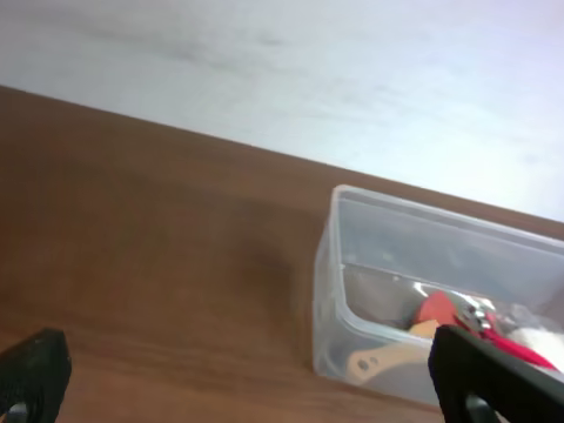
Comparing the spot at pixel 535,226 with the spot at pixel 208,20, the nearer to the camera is the spot at pixel 208,20.
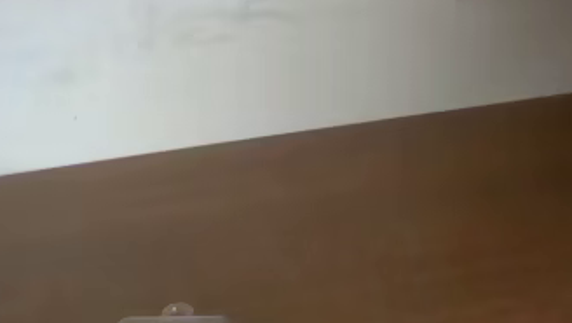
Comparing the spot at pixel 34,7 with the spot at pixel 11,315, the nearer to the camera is the spot at pixel 11,315.
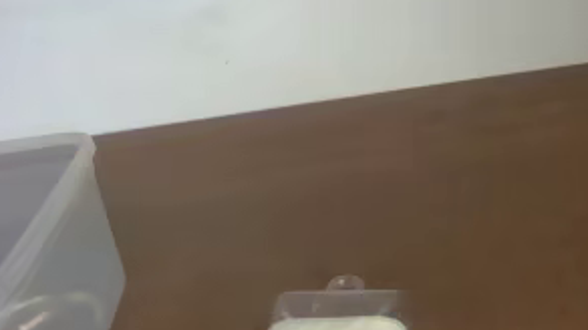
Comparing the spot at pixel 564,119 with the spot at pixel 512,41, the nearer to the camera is the spot at pixel 564,119.
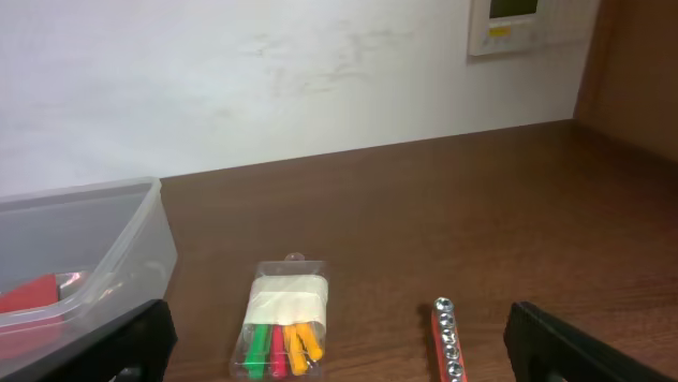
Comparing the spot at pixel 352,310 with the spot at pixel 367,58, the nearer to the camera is the spot at pixel 352,310.
